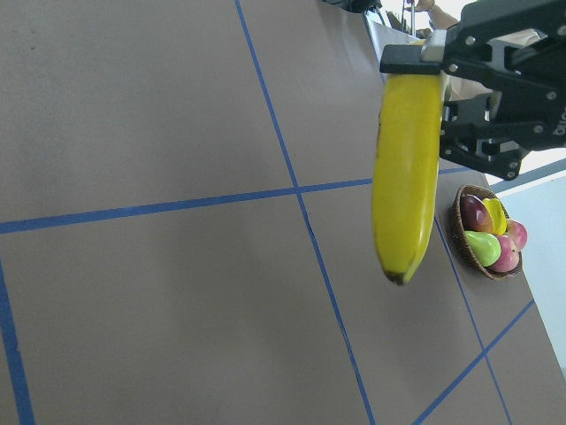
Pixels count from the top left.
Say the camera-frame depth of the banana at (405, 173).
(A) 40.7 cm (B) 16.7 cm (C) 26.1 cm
C

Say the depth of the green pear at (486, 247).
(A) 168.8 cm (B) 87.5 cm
B

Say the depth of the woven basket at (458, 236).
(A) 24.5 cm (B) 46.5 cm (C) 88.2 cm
C

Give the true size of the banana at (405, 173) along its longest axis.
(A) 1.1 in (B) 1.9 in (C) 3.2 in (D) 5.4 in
D

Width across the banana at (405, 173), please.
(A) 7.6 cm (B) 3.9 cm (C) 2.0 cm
B

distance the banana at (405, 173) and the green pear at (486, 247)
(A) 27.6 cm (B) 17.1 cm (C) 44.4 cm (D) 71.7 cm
D

